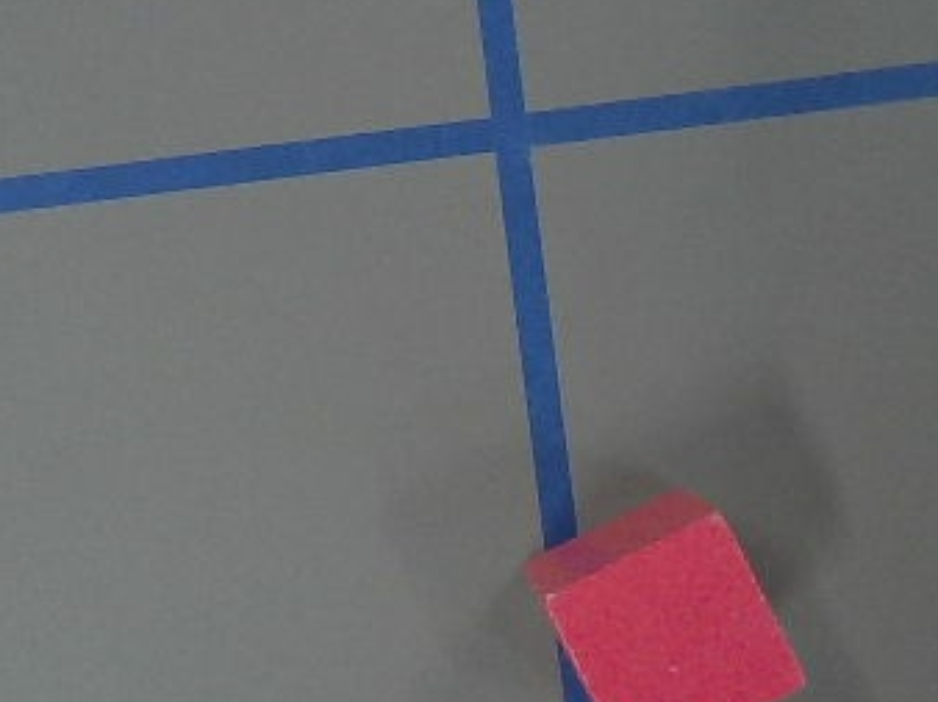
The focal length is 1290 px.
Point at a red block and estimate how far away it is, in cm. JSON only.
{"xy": [667, 631], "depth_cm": 33.3}
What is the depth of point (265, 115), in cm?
37.5
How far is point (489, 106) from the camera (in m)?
0.374
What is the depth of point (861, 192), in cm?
37.4
